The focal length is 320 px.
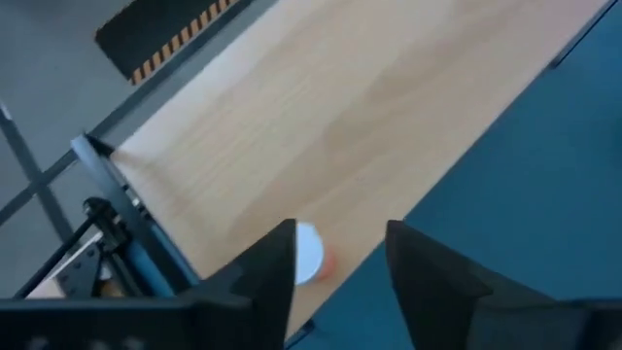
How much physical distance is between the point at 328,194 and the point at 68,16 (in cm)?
231.4

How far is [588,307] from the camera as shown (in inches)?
1.43

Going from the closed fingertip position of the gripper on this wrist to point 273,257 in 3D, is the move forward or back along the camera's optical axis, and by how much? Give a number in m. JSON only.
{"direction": "back", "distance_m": 0.035}

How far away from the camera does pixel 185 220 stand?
0.22 metres

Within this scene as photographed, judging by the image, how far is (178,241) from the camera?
8.56 inches

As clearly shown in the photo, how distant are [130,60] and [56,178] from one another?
0.67 meters

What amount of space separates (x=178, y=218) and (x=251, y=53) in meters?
0.14

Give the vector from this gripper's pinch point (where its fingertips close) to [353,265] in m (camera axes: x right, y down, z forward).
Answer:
(0.014, 0.035, 0.083)

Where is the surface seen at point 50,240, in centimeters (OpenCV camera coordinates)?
(-117.2, 27.9, 138.3)

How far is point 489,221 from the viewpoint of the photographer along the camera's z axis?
32.1 centimetres

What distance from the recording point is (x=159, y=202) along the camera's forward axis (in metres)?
0.23

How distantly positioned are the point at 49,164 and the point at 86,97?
0.38 m

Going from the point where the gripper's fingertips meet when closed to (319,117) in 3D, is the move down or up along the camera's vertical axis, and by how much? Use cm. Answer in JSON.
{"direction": "up", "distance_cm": 6.3}

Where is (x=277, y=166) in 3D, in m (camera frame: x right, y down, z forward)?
(-0.025, -0.008, 0.220)

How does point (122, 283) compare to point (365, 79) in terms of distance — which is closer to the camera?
point (365, 79)

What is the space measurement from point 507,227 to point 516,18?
0.645ft

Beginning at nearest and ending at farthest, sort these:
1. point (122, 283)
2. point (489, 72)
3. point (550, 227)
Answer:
point (489, 72) → point (550, 227) → point (122, 283)

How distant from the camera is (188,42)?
1550 mm

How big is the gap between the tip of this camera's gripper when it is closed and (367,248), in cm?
9.1

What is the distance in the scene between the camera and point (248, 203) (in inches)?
8.51

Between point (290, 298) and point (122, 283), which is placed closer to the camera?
point (290, 298)

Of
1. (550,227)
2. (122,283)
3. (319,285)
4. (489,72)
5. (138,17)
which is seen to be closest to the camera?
(319,285)

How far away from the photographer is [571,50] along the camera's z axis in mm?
356

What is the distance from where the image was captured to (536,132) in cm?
33.8

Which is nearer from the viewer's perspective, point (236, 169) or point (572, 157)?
point (236, 169)

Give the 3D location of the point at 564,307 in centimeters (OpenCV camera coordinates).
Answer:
(3.2, 1.6, 3.9)

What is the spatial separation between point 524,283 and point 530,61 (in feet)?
0.69
